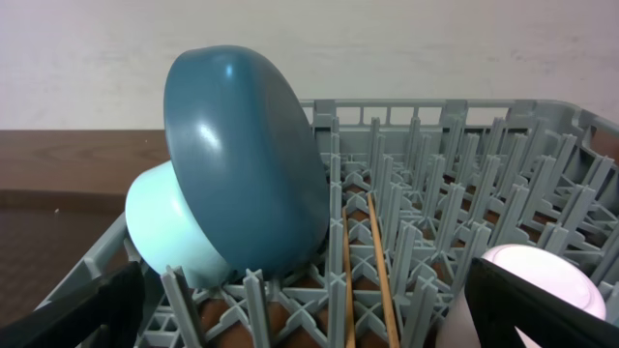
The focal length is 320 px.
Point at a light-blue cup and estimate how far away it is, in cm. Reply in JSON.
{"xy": [168, 237], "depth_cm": 22.4}
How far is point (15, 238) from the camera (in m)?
0.36
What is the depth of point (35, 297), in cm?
28.8
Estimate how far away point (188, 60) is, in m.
0.21
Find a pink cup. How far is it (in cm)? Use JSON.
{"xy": [536, 265], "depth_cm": 17.6}
